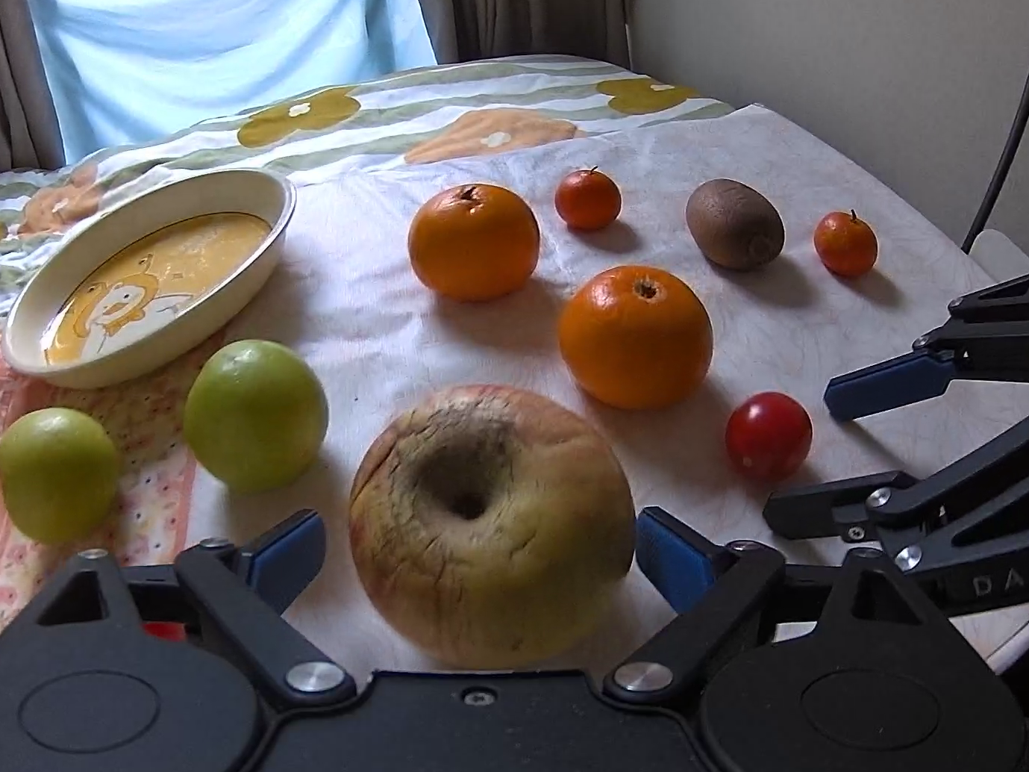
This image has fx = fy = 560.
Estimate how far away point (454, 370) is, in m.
0.23
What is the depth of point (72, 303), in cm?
29.4
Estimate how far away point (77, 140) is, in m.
1.21
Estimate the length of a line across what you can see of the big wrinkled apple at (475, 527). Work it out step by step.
Real size: about 6.6 cm
Endpoints: (348, 527), (635, 527)
Apparent size = 635 - 348 = 287 px
